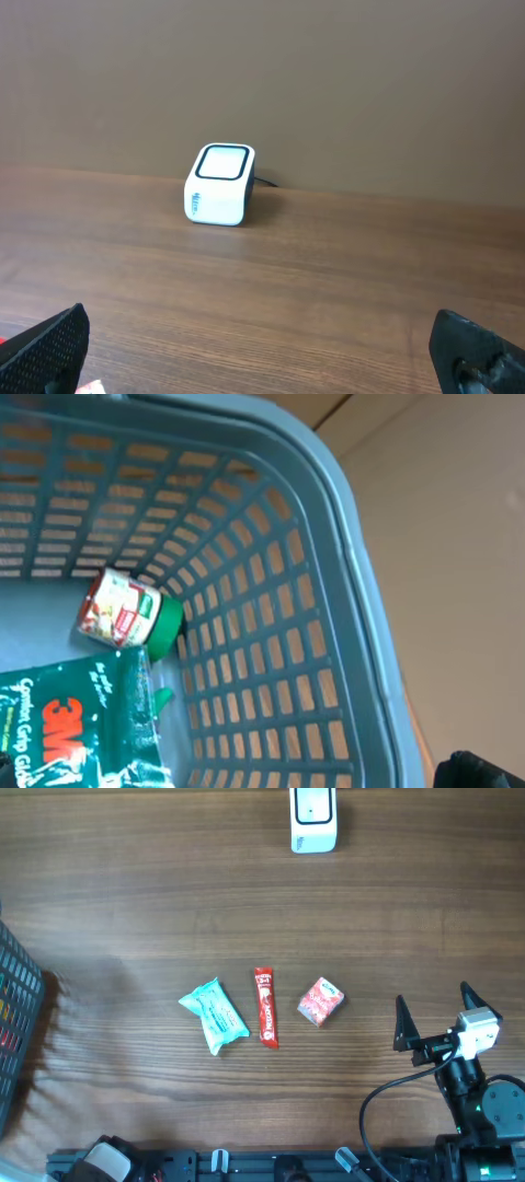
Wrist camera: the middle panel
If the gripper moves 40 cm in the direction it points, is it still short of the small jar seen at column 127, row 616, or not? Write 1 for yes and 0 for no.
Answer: 0
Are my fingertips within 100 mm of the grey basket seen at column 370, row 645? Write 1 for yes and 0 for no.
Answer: 0
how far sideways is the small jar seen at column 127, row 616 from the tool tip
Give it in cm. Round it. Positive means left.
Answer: 9
